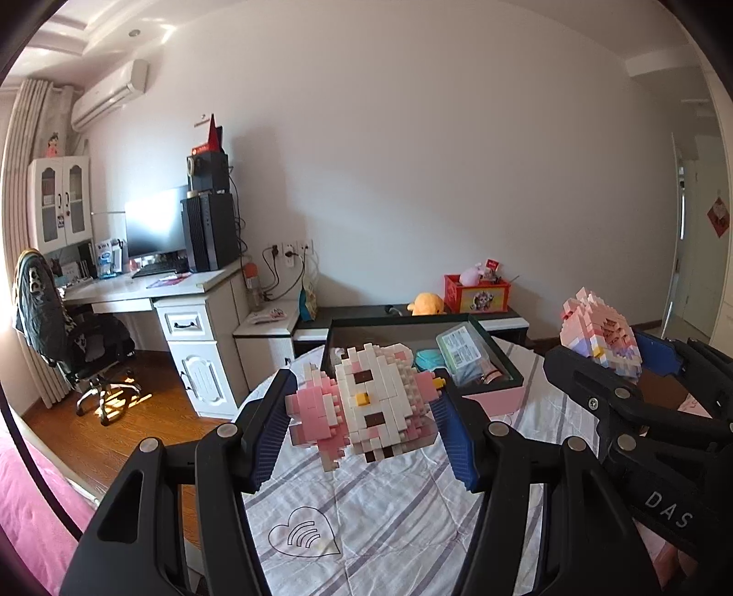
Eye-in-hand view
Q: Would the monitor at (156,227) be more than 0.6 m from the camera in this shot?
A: yes
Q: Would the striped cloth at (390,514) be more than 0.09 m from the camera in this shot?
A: yes
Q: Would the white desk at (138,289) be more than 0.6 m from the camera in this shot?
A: yes
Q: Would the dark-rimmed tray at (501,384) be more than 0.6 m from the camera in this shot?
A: no
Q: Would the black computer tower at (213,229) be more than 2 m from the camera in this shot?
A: no
